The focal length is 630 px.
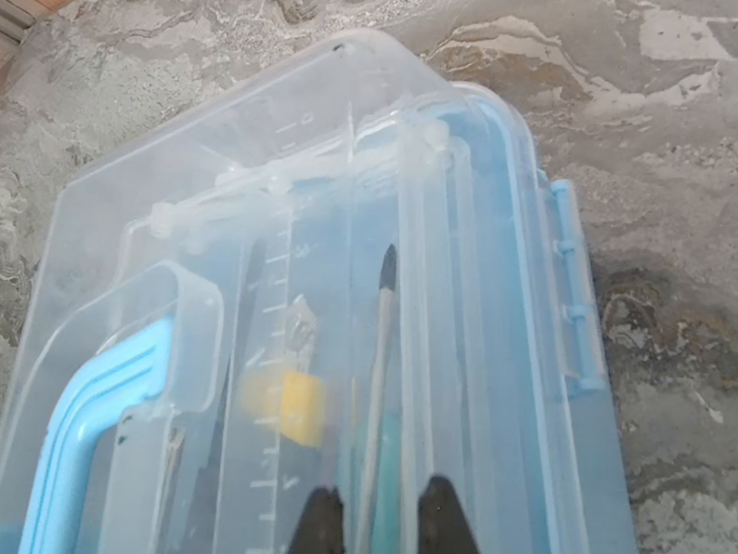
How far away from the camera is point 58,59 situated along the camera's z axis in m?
0.599

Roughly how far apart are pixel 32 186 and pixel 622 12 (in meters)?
0.496

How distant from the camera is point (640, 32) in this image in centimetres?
23.2

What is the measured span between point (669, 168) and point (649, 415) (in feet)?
0.254

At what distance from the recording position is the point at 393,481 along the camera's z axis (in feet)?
0.349

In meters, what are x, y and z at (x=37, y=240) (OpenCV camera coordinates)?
(-0.264, -0.030, 0.497)

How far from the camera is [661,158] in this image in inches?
8.53

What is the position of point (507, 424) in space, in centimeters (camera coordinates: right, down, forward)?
(2.5, 2.4, 11.9)

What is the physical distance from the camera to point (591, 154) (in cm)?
23.3

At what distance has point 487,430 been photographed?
116 millimetres

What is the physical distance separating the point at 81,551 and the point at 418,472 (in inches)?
3.84

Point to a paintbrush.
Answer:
(387,352)

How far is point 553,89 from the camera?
249 millimetres

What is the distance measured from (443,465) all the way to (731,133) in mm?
165

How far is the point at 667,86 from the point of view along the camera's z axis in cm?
22.1
